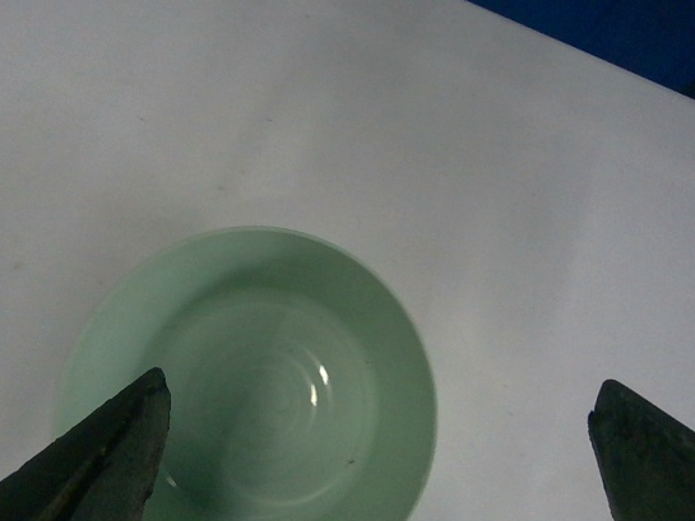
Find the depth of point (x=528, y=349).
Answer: 22.6 cm
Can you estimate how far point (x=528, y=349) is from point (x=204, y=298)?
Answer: 14.1 cm
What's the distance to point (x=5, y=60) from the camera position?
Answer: 22.4 cm
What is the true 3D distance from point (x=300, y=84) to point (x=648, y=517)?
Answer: 21.4 cm
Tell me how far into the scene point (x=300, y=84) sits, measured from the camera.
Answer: 24.2 cm
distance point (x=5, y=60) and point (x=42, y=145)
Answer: 4.7 cm
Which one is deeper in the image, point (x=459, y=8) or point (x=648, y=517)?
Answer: point (x=459, y=8)
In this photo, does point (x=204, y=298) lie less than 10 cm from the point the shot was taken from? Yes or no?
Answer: no
